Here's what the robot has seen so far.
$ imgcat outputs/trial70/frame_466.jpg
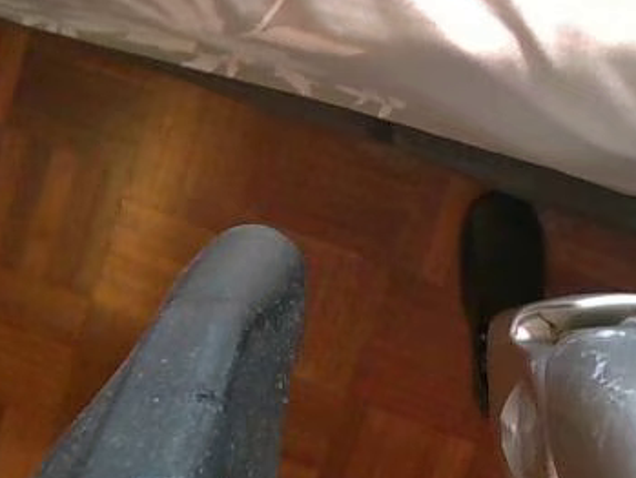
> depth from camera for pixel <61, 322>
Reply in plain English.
The camera is 79.3 cm from pixel <61, 322>.
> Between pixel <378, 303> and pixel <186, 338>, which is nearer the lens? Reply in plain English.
Looks like pixel <186, 338>.
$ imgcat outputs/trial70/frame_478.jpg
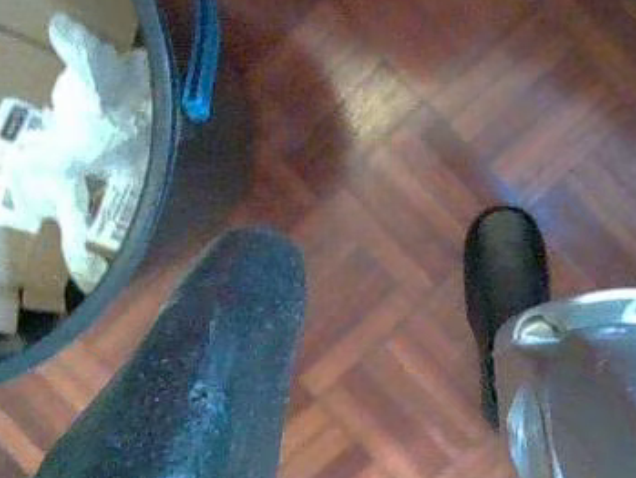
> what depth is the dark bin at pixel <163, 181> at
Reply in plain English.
It's about 37.1 cm away.
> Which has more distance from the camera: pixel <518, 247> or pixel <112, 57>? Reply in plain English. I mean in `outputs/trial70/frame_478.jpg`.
That's pixel <518, 247>.
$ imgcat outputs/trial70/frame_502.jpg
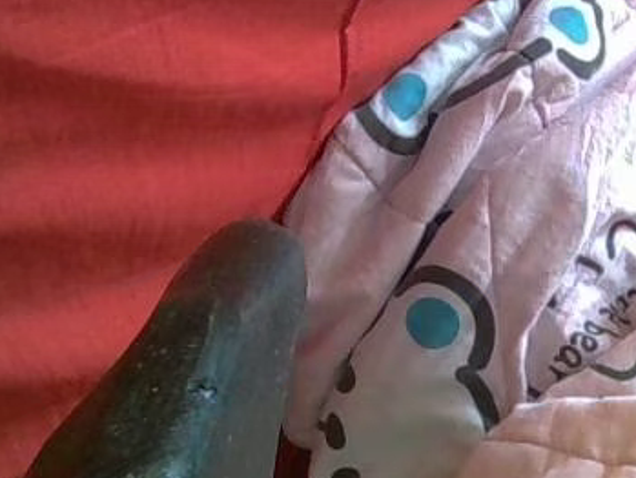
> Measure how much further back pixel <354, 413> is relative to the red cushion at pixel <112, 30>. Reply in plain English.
Approximately 20.7 cm.
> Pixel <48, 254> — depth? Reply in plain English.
Roughly 23.9 cm from the viewpoint.
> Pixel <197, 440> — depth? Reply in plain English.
It's 6.3 cm away.
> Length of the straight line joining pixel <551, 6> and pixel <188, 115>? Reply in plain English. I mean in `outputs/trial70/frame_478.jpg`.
That's roughly 36.0 cm.
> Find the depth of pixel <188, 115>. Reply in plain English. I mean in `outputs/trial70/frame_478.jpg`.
It's about 37.9 cm away.
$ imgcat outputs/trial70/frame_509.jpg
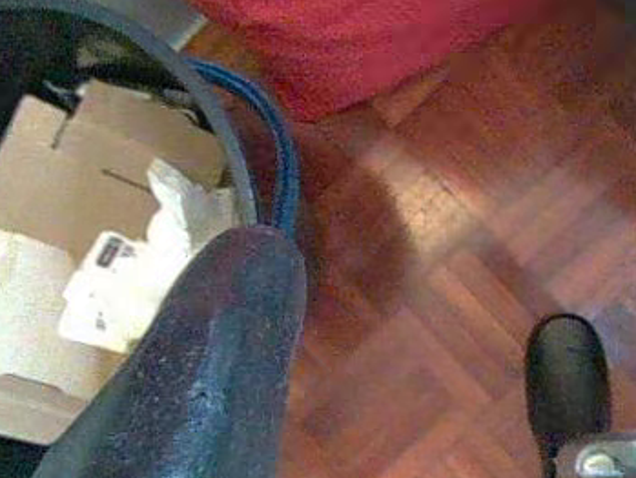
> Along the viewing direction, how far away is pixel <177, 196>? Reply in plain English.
Maybe 49.9 cm.
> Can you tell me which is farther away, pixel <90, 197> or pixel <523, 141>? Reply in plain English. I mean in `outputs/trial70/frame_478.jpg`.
I think pixel <523, 141>.
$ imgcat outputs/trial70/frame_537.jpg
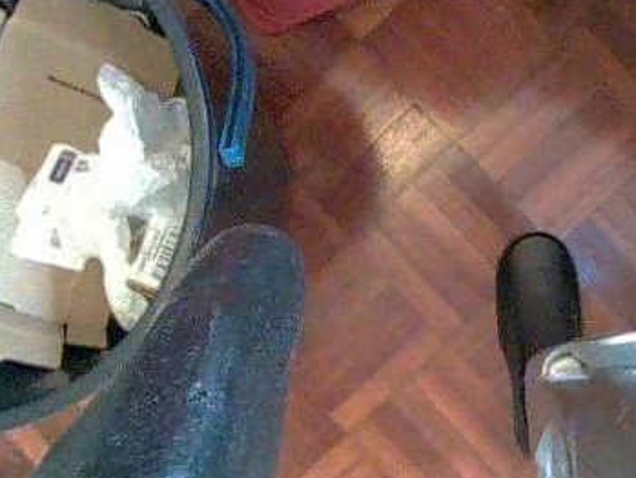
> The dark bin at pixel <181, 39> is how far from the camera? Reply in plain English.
Its depth is about 38.9 cm.
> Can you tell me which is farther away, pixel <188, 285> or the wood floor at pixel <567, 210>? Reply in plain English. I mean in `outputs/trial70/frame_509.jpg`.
That's the wood floor at pixel <567, 210>.
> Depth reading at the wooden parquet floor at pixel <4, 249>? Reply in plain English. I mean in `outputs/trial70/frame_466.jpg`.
79.8 cm or so.
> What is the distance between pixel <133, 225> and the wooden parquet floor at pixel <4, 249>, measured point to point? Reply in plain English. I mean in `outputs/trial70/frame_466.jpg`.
Around 13.9 cm.
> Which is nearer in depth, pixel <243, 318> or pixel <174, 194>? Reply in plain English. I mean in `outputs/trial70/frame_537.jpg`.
Pixel <243, 318>, I think.
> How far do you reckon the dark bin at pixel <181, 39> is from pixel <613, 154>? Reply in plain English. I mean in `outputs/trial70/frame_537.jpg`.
Straight line: 38.7 cm.
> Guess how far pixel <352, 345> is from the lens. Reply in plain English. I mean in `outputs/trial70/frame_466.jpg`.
Looks like 72.8 cm.
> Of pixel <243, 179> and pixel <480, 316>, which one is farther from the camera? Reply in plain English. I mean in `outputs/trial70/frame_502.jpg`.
That would be pixel <480, 316>.
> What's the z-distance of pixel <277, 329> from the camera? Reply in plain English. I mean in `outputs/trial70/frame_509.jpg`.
Approximately 8.4 cm.
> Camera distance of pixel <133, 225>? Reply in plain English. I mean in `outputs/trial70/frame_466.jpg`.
Its depth is about 76.6 cm.
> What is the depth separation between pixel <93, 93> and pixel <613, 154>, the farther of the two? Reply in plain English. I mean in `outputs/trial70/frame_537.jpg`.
Looks like 9.6 cm.
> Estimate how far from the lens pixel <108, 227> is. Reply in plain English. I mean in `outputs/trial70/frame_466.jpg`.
77.2 cm from the camera.
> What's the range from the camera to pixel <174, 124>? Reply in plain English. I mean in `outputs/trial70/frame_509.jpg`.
Somewhere near 52.1 cm.
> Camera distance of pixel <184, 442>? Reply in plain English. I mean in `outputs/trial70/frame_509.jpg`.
Its depth is about 6.2 cm.
